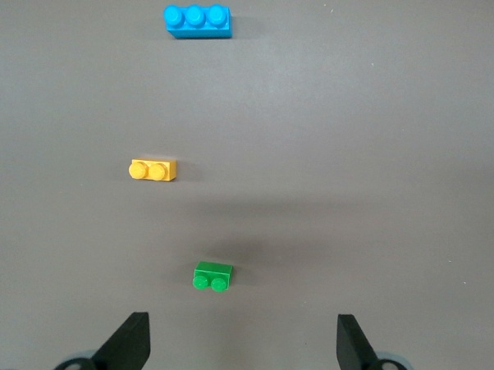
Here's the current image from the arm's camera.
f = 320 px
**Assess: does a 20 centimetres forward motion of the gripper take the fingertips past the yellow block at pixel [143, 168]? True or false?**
False.

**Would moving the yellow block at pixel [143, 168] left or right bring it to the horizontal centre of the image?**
Right.

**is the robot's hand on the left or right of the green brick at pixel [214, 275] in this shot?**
Right.

